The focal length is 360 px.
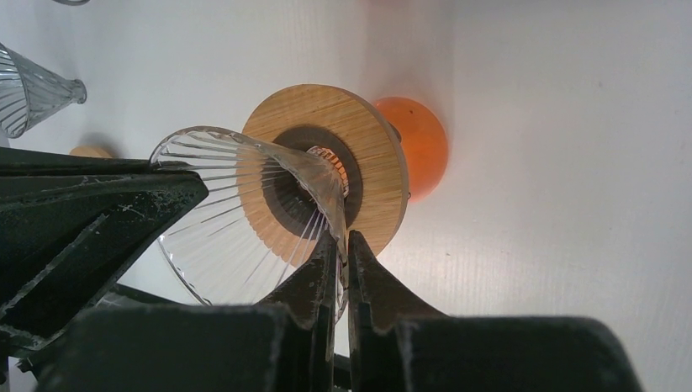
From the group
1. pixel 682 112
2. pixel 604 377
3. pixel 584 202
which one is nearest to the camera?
pixel 604 377

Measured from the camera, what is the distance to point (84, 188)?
0.416ft

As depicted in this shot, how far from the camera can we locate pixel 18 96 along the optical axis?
451 mm

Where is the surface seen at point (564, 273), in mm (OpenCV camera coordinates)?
(166, 59, 273)

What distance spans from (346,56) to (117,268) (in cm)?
23.6

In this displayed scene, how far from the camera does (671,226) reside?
0.236m

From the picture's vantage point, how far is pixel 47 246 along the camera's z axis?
0.128 meters

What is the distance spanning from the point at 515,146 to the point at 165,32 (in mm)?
370

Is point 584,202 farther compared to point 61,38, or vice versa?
point 61,38

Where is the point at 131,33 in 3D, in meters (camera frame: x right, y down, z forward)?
(-0.246, -0.186, 0.411)

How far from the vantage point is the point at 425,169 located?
27.8 centimetres

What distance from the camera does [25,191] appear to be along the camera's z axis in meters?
0.114

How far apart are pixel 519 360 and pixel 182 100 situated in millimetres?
437

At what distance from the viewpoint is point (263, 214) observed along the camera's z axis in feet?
0.619

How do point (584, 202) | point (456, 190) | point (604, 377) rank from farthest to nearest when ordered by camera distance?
point (456, 190), point (584, 202), point (604, 377)

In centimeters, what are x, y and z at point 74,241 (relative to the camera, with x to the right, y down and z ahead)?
(-10.0, 1.7, 13.3)

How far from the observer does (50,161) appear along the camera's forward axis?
0.402 ft

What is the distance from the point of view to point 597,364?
0.030 m

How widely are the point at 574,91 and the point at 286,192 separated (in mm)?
204

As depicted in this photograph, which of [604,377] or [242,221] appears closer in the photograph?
[604,377]

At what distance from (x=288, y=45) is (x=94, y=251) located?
0.817ft

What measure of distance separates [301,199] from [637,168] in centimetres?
22.2

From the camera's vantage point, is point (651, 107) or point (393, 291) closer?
point (393, 291)
